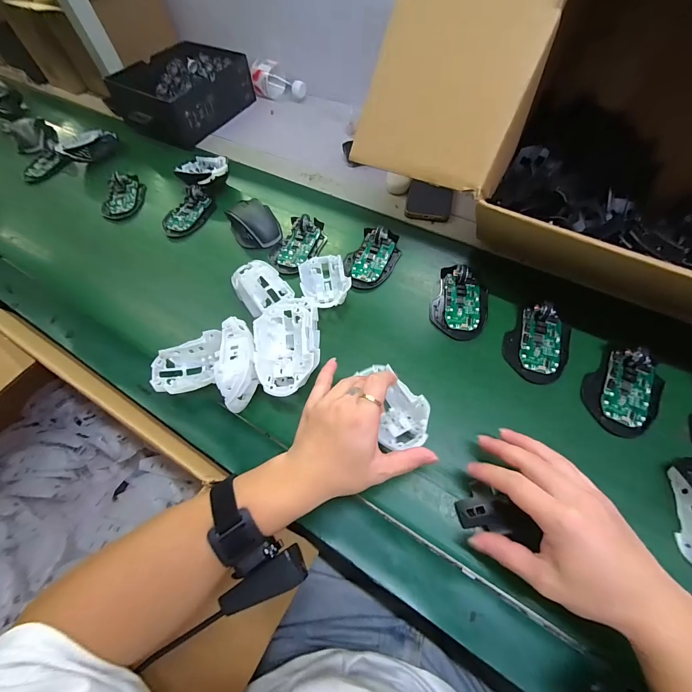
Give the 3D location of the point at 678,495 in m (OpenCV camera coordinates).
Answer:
(0.330, 0.148, 0.324)

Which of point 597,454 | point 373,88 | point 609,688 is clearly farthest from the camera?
point 373,88

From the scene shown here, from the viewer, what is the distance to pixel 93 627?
0.24m

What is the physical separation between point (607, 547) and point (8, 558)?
821 millimetres

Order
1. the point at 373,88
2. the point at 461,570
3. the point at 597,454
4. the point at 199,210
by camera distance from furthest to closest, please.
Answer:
the point at 199,210, the point at 373,88, the point at 597,454, the point at 461,570

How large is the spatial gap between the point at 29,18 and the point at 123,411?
919mm

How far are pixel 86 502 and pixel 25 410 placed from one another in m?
0.20

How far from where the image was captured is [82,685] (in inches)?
8.07

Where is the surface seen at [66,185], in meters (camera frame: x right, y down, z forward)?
(-0.558, -0.321, 0.655)

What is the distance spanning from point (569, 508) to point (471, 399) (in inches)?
6.47

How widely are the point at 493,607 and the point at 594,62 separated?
62.2 centimetres

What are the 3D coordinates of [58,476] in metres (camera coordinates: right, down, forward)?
(-0.494, 0.224, 0.563)

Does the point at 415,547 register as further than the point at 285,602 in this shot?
No

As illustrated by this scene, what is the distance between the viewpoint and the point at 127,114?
0.67 metres

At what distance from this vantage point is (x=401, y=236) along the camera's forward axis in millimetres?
535

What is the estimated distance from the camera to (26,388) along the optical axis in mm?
593

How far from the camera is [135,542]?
27.2 centimetres

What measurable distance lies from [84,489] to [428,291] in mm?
693

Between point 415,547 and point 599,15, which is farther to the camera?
point 599,15

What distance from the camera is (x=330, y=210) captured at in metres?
0.57

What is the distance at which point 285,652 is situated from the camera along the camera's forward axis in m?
0.39

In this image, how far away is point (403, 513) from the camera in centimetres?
33.9

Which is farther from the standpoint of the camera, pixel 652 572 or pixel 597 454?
pixel 597 454
